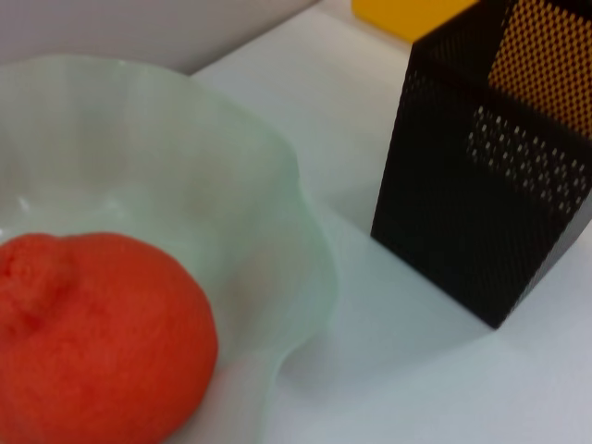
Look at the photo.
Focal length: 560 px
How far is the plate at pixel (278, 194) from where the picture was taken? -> Approximately 0.231 meters.
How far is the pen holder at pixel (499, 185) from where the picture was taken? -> Approximately 0.194 meters.
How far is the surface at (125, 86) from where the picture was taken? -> Approximately 0.258 meters.
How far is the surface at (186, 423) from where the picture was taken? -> Approximately 0.200 meters.
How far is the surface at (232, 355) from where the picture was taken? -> Approximately 0.222 meters.
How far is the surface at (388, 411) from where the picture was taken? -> Approximately 0.224 meters.
